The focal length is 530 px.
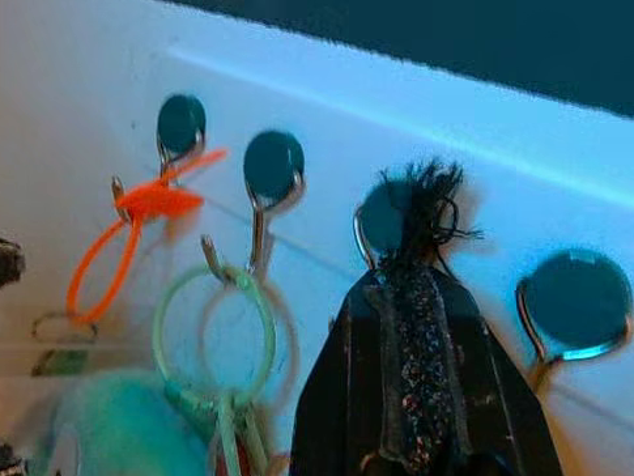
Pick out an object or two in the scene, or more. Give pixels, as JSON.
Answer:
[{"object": "frayed black cord", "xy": [421, 221]}]

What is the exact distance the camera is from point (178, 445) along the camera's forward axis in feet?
0.463

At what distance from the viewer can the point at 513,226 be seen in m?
0.108

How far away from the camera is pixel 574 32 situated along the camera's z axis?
102 mm

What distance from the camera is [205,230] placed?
16.2 cm

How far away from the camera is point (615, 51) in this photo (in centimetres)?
9.8

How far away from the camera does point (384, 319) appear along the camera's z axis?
86 millimetres

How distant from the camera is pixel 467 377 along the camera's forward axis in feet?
0.245

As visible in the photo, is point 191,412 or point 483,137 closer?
point 483,137

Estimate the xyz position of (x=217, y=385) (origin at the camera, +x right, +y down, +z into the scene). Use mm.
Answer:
(-28, 42, 156)

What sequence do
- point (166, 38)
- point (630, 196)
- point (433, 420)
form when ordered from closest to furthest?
point (433, 420), point (630, 196), point (166, 38)

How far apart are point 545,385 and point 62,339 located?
5.98 inches

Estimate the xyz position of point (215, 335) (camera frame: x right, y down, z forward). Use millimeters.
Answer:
(-30, 28, 157)

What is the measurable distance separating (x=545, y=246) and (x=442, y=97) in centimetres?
4.1

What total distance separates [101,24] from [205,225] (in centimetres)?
10.2

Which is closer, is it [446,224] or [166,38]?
[446,224]

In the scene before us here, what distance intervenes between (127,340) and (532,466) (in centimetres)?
14.6

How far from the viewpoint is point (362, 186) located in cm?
12.9
